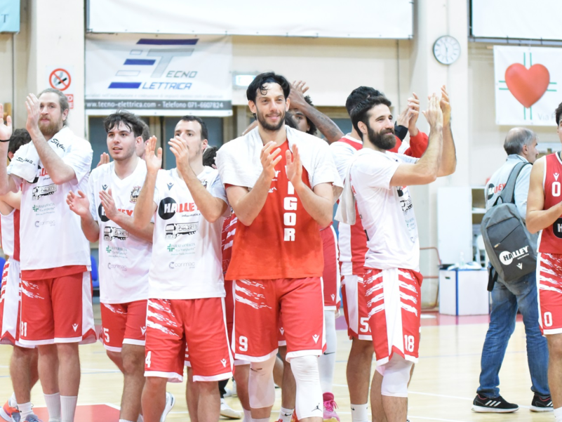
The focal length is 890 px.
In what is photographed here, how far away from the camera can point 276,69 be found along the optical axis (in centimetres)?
1427

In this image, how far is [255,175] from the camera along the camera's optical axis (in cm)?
435

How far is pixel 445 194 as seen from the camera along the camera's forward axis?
1401cm

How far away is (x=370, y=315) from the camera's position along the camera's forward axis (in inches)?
181

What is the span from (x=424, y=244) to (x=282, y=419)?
954 centimetres

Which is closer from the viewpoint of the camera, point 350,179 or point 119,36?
point 350,179

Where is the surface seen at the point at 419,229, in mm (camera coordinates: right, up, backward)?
(2226, -307, -14479)

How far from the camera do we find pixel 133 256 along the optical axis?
16.1 feet

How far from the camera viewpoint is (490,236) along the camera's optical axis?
6564 millimetres

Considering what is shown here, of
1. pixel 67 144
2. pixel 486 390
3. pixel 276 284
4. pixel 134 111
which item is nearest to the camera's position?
pixel 276 284

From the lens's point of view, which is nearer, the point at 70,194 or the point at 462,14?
the point at 70,194

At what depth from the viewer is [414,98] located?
476 centimetres

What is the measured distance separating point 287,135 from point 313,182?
0.29 m

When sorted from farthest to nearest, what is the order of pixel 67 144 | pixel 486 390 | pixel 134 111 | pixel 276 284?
pixel 134 111
pixel 486 390
pixel 67 144
pixel 276 284

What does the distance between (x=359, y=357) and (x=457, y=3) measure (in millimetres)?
10576

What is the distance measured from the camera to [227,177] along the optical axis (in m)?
4.37

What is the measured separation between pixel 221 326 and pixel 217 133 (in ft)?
32.6

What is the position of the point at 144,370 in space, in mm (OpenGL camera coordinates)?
(-737, -858, -4775)

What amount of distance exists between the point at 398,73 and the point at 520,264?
886 cm

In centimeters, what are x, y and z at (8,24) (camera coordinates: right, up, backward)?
(-396, 270, -1290)

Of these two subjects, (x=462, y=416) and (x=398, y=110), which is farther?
(x=398, y=110)

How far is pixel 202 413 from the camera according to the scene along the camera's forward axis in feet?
14.6

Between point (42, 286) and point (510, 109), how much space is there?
11.2 meters
